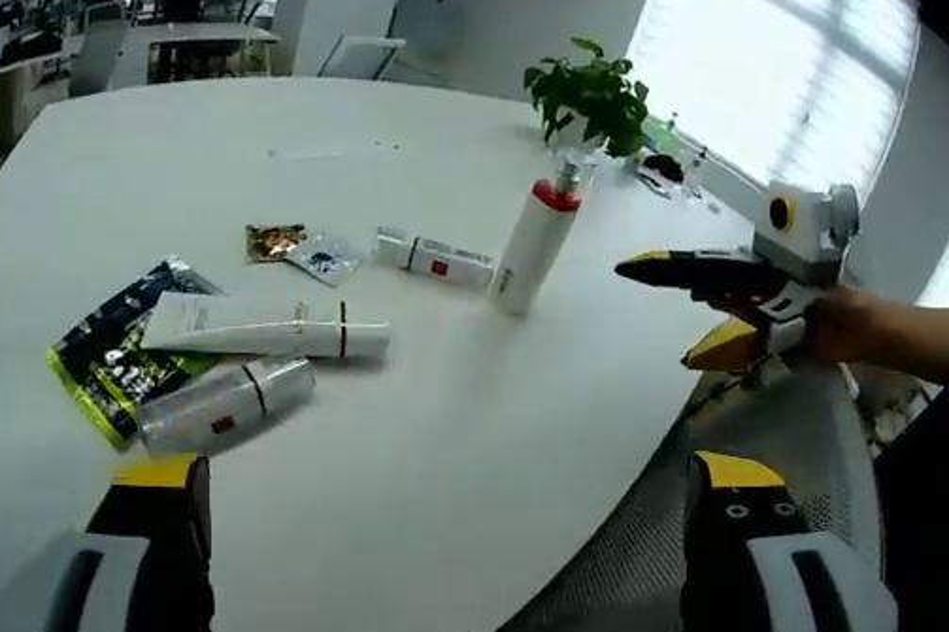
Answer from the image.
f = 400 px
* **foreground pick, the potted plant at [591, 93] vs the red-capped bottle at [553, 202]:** red-capped bottle
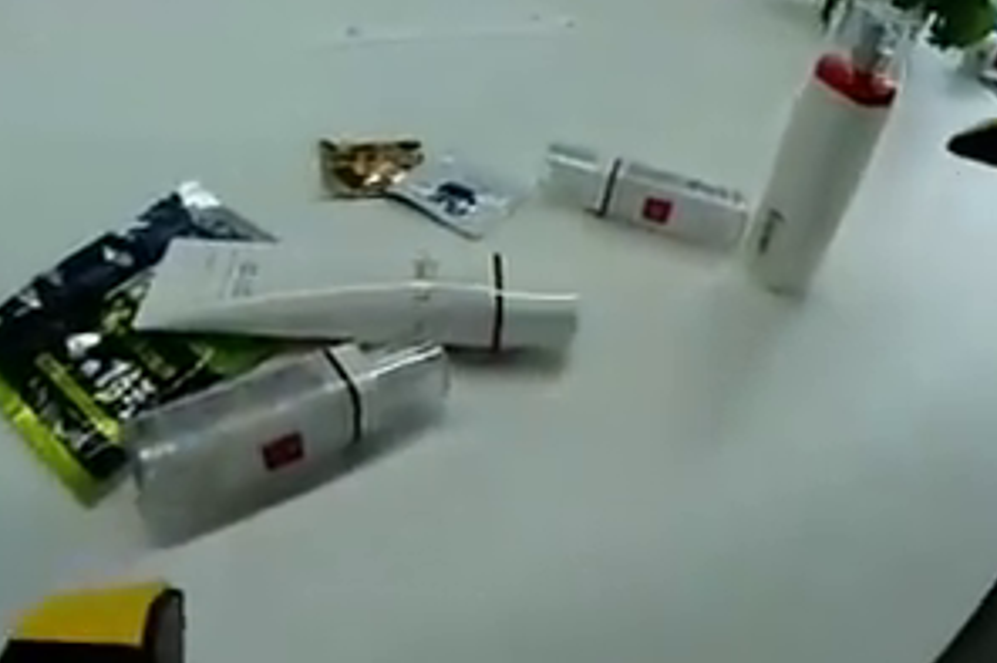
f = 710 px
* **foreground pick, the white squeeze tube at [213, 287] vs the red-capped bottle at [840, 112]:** white squeeze tube
